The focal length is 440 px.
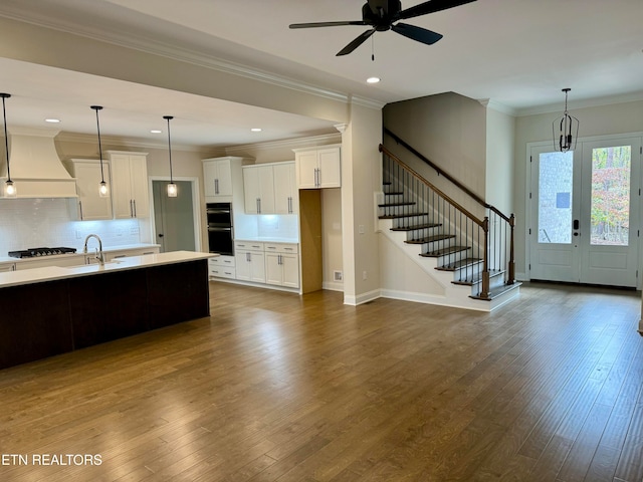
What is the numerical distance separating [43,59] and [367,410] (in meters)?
3.55

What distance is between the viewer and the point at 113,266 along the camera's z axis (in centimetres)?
509

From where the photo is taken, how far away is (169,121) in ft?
20.0

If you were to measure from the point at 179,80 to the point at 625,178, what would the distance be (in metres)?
6.61

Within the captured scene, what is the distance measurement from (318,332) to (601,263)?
5.05m

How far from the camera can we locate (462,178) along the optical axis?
22.7ft

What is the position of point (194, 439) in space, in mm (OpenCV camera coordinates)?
(-834, 1302, 2855)

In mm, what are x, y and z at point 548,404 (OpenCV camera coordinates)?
(1672, 1205, 3213)

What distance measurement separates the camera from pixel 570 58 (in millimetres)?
4680

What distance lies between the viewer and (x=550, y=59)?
470 cm

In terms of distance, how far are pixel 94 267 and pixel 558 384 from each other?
4870mm

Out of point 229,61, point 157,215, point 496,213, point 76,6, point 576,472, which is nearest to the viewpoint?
point 576,472

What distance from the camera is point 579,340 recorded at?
4574 mm

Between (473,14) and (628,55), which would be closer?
(473,14)

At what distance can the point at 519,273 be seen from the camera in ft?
25.7

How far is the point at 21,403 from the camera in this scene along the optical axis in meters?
3.48

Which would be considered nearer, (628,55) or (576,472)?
(576,472)

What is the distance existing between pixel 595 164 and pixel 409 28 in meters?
5.61

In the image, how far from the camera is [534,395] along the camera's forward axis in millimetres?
3365

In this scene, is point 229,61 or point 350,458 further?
point 229,61

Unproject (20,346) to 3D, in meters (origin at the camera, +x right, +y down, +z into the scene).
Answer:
(-3.01, 1.06, 4.35)

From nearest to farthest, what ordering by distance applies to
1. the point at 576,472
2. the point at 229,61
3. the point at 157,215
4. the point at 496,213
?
the point at 576,472
the point at 229,61
the point at 496,213
the point at 157,215

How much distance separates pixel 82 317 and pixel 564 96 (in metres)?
7.24
